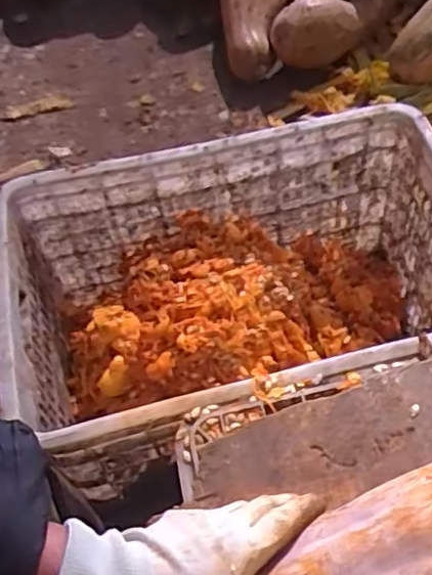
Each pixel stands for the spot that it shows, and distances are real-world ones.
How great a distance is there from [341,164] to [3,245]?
42.3cm

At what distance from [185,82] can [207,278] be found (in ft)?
2.051

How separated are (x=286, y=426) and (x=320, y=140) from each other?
0.403 metres

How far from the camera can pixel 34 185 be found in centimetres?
79.5

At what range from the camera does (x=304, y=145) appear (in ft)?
2.659

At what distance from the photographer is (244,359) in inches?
29.76

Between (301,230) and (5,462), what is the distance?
0.635 meters

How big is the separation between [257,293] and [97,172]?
236 millimetres

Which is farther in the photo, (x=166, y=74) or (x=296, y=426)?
(x=166, y=74)

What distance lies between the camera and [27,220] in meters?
0.824

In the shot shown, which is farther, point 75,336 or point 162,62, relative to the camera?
point 162,62

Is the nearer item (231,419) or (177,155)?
(231,419)

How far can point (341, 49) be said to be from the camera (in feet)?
3.869

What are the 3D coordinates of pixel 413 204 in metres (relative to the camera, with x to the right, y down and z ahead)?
(0.262, -0.111, 0.843)

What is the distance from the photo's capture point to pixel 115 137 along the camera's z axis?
1.230 meters

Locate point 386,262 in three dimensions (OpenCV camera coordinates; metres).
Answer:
(0.260, -0.038, 0.968)

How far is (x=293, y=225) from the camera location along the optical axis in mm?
917

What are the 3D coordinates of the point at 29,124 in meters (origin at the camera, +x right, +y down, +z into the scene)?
(-0.343, -0.301, 1.273)

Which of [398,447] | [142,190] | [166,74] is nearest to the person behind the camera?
[398,447]

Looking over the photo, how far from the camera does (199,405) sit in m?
0.596

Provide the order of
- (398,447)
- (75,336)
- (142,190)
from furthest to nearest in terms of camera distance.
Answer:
1. (75,336)
2. (142,190)
3. (398,447)

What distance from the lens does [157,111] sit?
4.070 ft

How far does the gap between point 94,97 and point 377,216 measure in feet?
2.130
